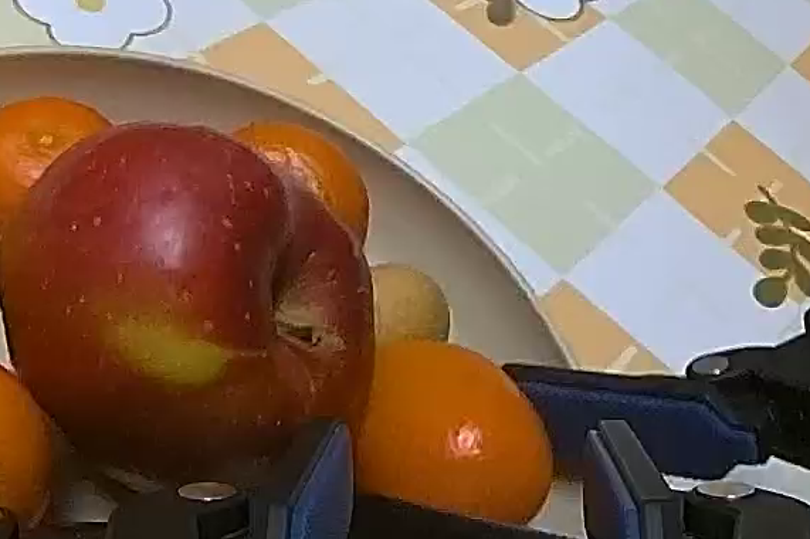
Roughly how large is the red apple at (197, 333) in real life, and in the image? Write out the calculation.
True size ~ 5.5 cm
Edges: (111, 131), (251, 458)
Size in pixels = sqrt((251 - 111)**2 + (458 - 131)**2) = 356 px
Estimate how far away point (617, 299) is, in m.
0.275
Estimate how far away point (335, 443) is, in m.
0.137
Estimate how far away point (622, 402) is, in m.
0.190
